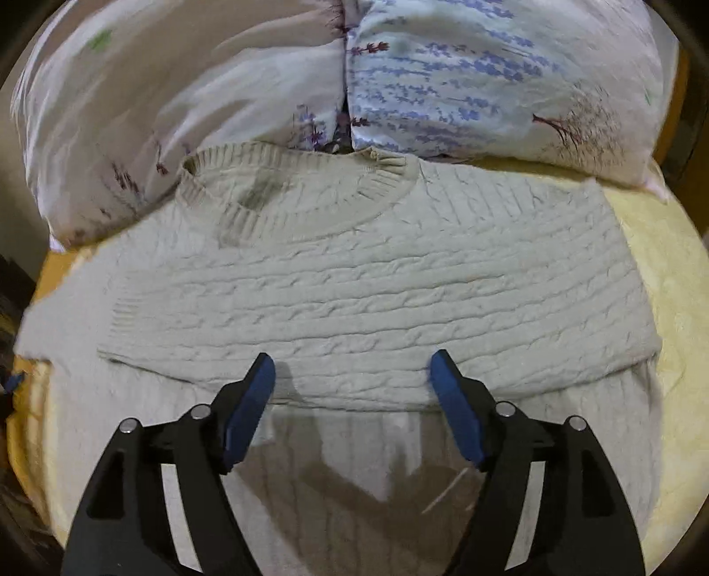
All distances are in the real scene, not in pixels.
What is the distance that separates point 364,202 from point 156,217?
0.672 feet

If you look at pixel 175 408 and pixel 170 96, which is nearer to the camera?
pixel 175 408

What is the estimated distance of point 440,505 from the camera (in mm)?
87

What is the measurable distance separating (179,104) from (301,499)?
288 mm

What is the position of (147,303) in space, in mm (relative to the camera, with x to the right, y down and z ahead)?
(-154, 10, 161)

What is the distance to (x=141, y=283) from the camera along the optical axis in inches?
6.81

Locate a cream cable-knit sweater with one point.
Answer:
(354,284)

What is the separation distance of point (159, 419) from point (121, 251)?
7.35 inches

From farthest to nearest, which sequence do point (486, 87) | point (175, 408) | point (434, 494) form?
point (486, 87) > point (175, 408) > point (434, 494)

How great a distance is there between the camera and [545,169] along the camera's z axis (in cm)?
20.2

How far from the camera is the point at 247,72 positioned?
6.02 inches

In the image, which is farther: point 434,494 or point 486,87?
point 486,87

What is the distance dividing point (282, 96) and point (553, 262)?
0.233m

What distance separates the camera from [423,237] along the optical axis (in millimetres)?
165

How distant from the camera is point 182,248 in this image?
183 mm

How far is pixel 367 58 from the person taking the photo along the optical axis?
0.154m

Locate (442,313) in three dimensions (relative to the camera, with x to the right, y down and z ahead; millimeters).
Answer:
(45, 12, 137)

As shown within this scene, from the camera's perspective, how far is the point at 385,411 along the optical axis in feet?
0.375
